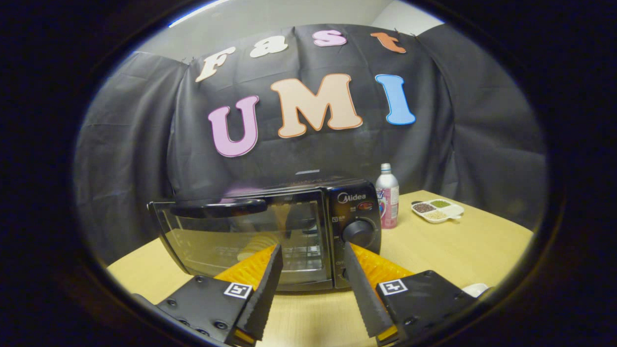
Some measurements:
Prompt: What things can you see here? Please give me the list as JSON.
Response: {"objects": ["toaster oven", "bottle", "divided tray", "table", "dark curtain", "colourful letters", "gripper fingers"]}

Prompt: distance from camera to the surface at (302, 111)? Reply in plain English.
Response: Looks like 62.4 centimeters.

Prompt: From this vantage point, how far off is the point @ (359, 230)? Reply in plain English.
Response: The depth is 14.6 centimeters.

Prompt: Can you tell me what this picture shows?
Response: A wide-angle view from a gripper facing a black toaster oven on a light wooden table, with a bottle and a small divided tray nearby and colourful letters on a dark curtain behind.

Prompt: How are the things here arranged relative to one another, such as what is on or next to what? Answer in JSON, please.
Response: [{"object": "toaster oven", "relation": "on", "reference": "table"}, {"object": "bottle", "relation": "next to", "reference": "toaster oven"}, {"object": "divided tray", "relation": "on", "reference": "table"}, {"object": "letters", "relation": "on", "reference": "dark curtain"}]

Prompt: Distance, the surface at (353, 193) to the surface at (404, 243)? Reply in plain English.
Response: Around 28.6 centimeters, point to point.

